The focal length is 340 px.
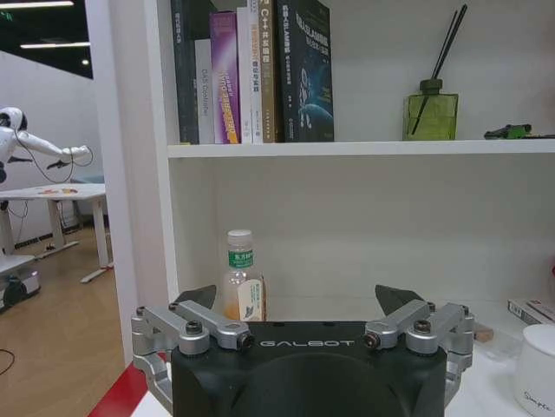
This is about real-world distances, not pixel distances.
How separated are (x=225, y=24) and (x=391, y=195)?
45.8 centimetres

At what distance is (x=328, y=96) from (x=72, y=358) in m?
1.980

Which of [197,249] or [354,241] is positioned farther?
[354,241]

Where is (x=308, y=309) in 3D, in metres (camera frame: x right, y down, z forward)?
(0.060, 0.203, 0.724)

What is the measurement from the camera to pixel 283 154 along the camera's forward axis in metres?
0.358

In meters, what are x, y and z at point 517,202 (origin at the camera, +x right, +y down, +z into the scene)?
(0.493, -0.023, 0.702)

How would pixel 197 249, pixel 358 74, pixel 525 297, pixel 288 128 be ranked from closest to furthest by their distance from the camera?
1. pixel 288 128
2. pixel 197 249
3. pixel 358 74
4. pixel 525 297

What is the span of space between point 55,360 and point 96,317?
0.467 meters

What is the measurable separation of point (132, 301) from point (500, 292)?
84.1 centimetres

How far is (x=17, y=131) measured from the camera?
2.595m

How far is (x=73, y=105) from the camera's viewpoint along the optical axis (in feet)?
15.418

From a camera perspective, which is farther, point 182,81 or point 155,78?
point 182,81

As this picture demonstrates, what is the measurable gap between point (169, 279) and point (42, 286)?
3.065 metres

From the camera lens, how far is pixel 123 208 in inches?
31.10

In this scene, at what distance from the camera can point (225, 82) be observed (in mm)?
544

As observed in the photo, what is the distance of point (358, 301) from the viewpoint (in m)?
0.756

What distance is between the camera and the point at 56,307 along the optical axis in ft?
8.069

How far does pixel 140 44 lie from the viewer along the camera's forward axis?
2.282ft

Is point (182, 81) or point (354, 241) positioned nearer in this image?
point (182, 81)

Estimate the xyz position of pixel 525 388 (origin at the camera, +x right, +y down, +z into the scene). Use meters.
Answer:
(0.314, 0.223, 0.432)

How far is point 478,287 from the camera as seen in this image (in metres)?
0.741

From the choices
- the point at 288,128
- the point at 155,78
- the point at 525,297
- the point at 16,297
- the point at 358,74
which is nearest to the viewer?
the point at 155,78

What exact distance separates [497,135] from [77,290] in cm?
304.4
